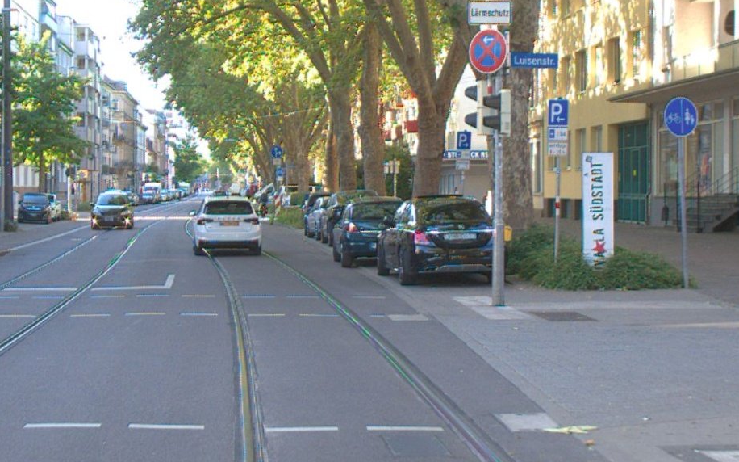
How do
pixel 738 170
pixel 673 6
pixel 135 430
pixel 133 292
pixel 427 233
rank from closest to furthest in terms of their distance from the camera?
pixel 135 430, pixel 133 292, pixel 427 233, pixel 738 170, pixel 673 6

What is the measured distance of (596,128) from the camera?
58.6 meters

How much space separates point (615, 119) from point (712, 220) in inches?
562

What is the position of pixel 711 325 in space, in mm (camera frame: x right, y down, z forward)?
(4038, 1053, 15814)

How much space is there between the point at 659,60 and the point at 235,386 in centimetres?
4155

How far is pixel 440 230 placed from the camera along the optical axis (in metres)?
21.8

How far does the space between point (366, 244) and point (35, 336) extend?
47.3 feet

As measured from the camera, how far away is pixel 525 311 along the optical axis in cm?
1750

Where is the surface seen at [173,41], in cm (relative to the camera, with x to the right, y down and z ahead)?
(-894, -820, 5856)

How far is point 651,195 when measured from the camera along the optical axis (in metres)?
50.9

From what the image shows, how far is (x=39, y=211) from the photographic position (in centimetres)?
6510

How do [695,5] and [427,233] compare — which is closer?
[427,233]

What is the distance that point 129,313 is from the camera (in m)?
16.7

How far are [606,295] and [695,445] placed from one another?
11.7 metres

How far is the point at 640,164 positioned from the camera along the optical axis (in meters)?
52.9

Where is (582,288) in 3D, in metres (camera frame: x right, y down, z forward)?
(3.32, 0.86, 20.73)

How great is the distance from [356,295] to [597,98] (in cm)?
3921

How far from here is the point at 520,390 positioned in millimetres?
10384

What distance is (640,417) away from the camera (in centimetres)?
910

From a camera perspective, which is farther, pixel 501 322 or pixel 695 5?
pixel 695 5

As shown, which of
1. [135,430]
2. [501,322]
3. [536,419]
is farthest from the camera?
[501,322]

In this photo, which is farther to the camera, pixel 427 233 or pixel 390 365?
pixel 427 233

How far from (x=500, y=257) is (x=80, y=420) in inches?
539
